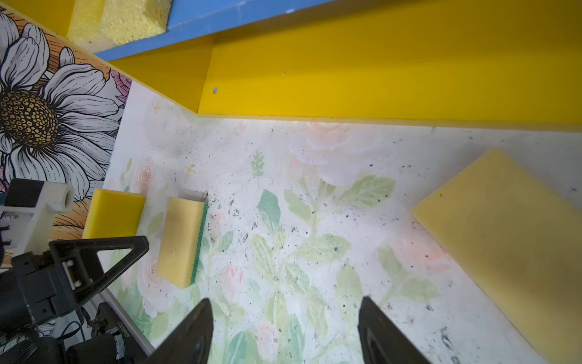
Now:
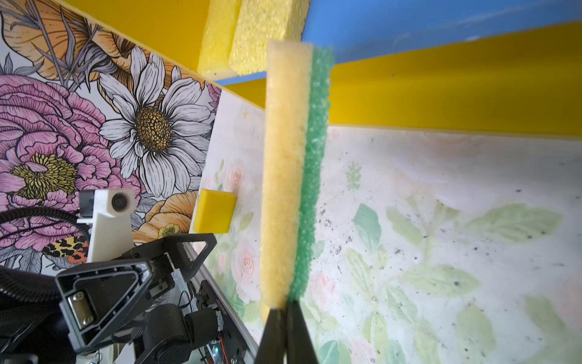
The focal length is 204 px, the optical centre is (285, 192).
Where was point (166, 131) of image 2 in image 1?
[51, 123]
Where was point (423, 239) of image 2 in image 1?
[312, 215]
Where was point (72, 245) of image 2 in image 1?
out of view
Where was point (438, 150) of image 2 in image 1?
[320, 137]
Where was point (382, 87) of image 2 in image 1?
[278, 83]
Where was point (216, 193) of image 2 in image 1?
[116, 193]
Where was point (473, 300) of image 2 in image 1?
[347, 260]
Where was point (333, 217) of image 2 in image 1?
[241, 206]
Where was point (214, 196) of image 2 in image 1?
[112, 197]
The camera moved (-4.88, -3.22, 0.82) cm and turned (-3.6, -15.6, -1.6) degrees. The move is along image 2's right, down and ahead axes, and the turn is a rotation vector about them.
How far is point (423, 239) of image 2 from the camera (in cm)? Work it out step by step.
Match in image 1: (312, 215)
Lens distortion: small
Without the rotation = (312, 215) rotated by (3.6, 15.6, 1.6) degrees = (371, 205)
Disparity in x = 371 - 423 = -52 px
Pixels from centre = 371 - 285 = 86 px
Depth = (focal length * move right - pixels from centre * move ahead) / disparity = (204 * (-4.88) - 86 * 0.82) / (-52) = (-995.52 - 70.52) / (-52) = -1066.04 / (-52) = 20.5 cm
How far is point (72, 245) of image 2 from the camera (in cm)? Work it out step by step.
Match in image 1: out of view, so can't triangulate
Depth by eye: about 48.8 cm
